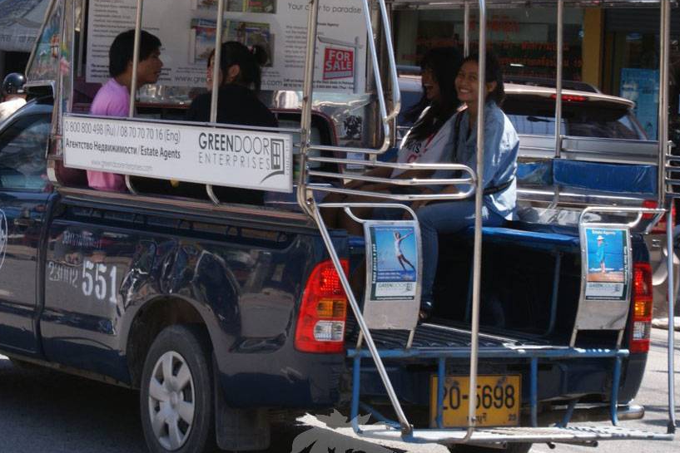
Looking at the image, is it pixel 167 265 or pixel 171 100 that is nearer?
pixel 167 265

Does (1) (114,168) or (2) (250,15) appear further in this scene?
(2) (250,15)

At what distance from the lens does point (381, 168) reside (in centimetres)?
742

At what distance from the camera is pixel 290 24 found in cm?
857

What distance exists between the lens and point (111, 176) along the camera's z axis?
7173mm

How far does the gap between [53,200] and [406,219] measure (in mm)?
1858

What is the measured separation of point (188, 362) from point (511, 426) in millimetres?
1403

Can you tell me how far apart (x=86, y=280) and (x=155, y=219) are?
1.76 feet

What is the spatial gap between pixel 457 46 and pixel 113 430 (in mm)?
3057

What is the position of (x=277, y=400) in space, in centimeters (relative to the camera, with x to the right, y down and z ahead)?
(-25, 71, 595)

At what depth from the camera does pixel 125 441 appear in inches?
289

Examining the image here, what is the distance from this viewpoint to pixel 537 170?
8.26 meters

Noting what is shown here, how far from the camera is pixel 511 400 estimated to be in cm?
622

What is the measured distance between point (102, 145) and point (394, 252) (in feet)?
6.15

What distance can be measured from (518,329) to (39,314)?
2360 millimetres

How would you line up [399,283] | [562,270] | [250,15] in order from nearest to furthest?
[399,283] → [562,270] → [250,15]

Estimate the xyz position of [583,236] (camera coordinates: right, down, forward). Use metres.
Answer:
(1.06, 0.04, 6.37)

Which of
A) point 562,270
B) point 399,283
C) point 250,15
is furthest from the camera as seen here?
point 250,15

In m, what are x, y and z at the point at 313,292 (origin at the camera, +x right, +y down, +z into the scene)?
(-0.11, 0.26, 5.78)

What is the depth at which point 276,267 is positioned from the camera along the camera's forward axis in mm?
5906

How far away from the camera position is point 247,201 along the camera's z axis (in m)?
6.86

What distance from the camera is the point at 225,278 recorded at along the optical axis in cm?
612
